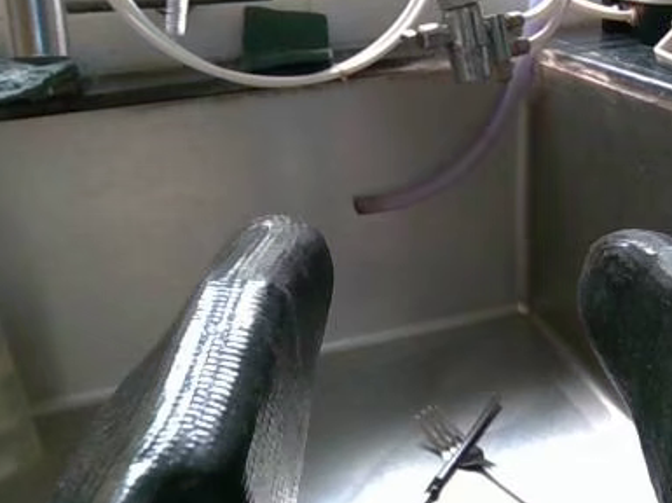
depth order pixel [177, 27] vs pixel [538, 236] - farther: Pixel [538, 236].
lens-to-pixel [290, 91] distance: 48.1 cm.
camera-to-pixel [618, 70] distance: 40.4 cm.
pixel [35, 482] range from camera: 48.3 cm.
pixel [479, 275] camera range: 57.0 cm.
distance from camera to pixel [393, 173]: 52.0 cm.
